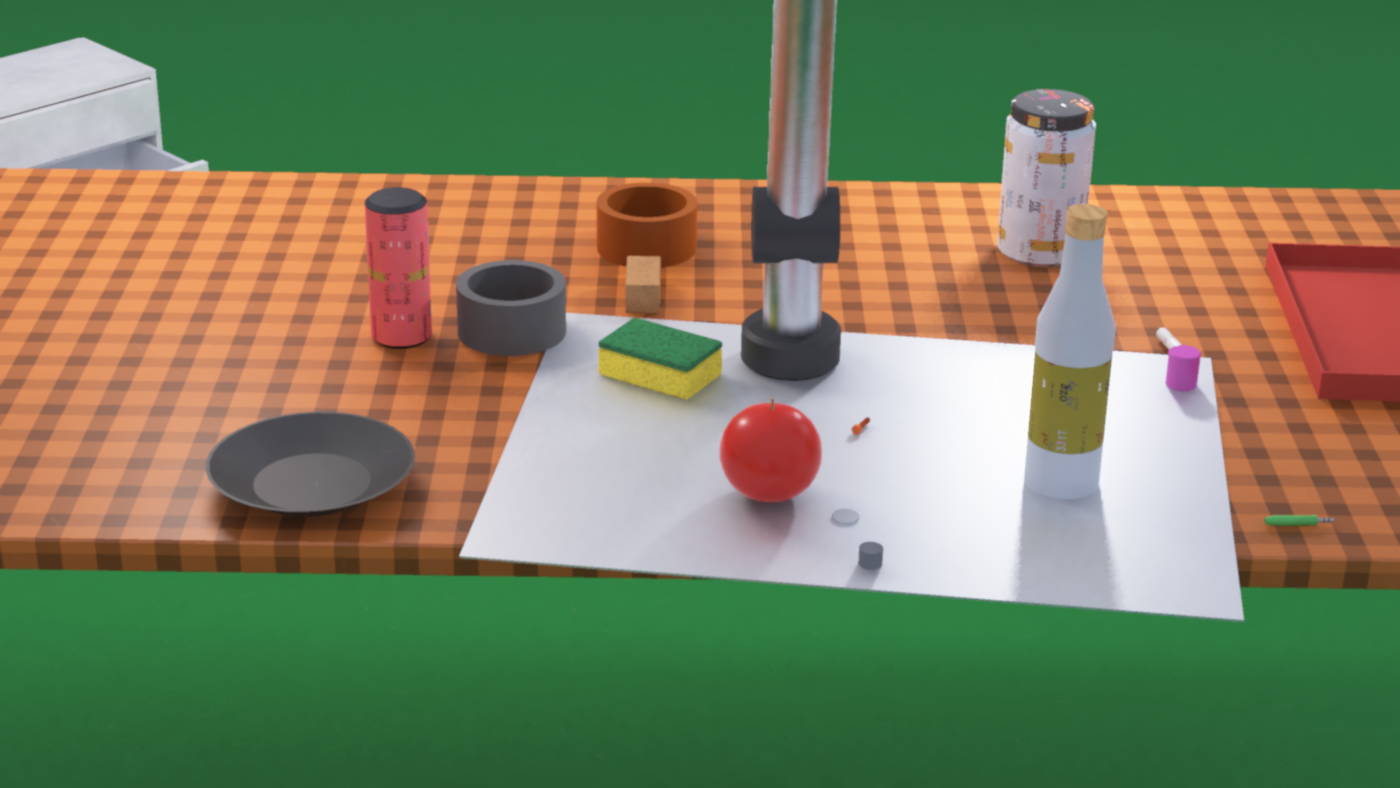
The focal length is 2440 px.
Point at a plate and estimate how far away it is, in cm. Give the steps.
Position in the image: (310, 462)
Edges: (206, 464), (412, 464)
Apparent size = 412 − 206 = 206 px
True size ≈ 16.0 cm
Distance from the camera = focal length × true size / apparent size = 2440 × 16.0 / 206 = 189.5 cm
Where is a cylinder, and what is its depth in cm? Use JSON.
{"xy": [1183, 368], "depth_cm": 206.6}
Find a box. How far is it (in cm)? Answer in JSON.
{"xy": [642, 284], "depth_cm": 219.0}
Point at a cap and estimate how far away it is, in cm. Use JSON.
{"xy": [870, 555], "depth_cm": 180.4}
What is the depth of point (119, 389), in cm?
205.3
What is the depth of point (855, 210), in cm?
242.1
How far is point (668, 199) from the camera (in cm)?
234.3
